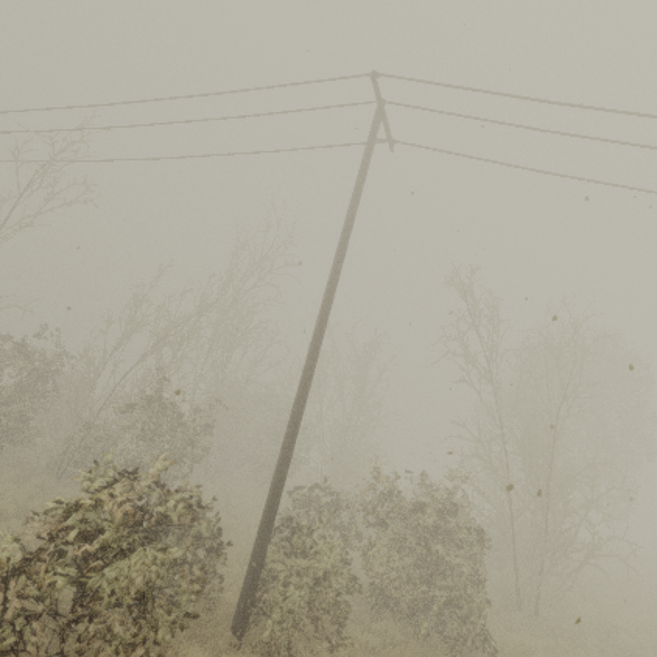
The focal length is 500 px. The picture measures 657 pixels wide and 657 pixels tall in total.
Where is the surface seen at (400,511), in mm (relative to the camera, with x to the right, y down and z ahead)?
(1968, 4762, 13861)

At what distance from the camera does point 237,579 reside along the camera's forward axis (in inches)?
521

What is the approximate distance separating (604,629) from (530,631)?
3247mm

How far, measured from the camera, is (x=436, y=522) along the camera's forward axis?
12753mm

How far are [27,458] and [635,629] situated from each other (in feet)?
76.5

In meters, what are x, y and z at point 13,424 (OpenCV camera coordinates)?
(-11.84, 3.45, 19.90)

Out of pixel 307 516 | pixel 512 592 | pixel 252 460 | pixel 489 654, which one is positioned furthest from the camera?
pixel 252 460

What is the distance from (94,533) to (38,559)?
2.65ft

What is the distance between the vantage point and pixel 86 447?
64.4ft

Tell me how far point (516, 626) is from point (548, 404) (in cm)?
829

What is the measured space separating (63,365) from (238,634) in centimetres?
1576

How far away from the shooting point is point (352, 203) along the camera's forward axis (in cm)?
1155

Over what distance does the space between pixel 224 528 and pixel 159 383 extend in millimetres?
5481

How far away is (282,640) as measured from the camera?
9.46m

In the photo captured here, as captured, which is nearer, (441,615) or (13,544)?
(13,544)

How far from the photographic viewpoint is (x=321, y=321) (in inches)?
432

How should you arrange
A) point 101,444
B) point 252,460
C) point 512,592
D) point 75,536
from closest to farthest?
1. point 75,536
2. point 512,592
3. point 101,444
4. point 252,460

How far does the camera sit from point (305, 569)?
1072 cm

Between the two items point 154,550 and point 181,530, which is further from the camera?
point 181,530

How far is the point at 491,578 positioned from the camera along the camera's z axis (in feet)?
65.9

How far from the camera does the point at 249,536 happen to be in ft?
58.4

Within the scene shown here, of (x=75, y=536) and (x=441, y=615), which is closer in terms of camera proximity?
(x=75, y=536)
